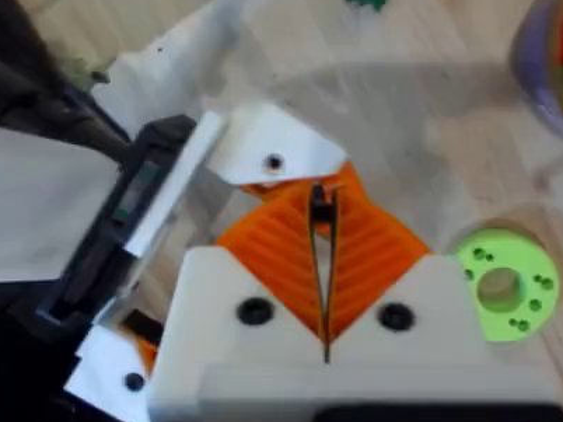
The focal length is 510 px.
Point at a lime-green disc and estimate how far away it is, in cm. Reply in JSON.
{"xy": [510, 271], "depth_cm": 40.9}
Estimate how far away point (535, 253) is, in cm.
38.6
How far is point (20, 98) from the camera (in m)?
0.220
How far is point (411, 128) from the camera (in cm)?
39.6
